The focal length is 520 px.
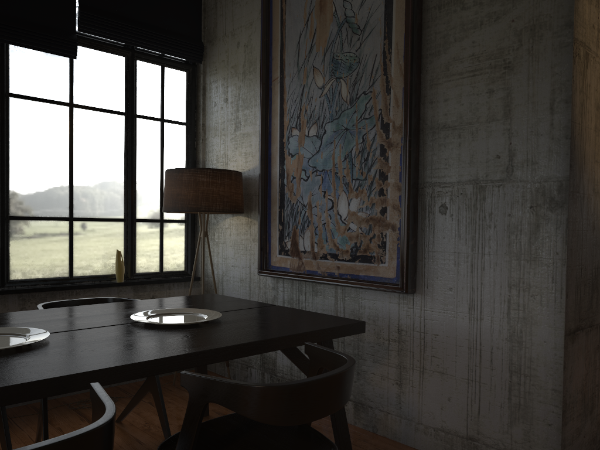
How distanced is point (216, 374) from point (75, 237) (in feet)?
6.47

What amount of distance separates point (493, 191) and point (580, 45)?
94 centimetres

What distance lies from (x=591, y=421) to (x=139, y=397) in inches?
123

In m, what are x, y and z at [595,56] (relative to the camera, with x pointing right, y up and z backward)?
(1.79, 1.12, -3.15)

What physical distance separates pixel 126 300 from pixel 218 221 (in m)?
1.66

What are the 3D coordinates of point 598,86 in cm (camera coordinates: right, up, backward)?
(184, 96, -321)

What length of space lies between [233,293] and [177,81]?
2.30 m

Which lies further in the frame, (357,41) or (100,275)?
(100,275)

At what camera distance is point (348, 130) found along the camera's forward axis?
159 inches

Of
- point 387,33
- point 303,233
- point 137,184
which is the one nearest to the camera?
point 387,33

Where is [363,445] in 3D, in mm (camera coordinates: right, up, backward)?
(457, -1460, -3730)

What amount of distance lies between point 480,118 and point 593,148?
2.29ft

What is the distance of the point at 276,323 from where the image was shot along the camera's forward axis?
9.87ft

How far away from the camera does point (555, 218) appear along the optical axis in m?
2.98

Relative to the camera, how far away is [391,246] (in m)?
3.74

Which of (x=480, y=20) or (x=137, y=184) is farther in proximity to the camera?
(x=137, y=184)

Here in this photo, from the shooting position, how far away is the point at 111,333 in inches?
104

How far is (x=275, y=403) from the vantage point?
188cm

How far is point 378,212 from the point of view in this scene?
12.5 feet

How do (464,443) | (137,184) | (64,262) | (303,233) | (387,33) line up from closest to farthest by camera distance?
(464,443) < (387,33) < (303,233) < (64,262) < (137,184)

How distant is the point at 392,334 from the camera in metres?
3.82

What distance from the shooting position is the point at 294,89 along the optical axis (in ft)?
14.7

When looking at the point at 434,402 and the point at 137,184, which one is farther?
the point at 137,184
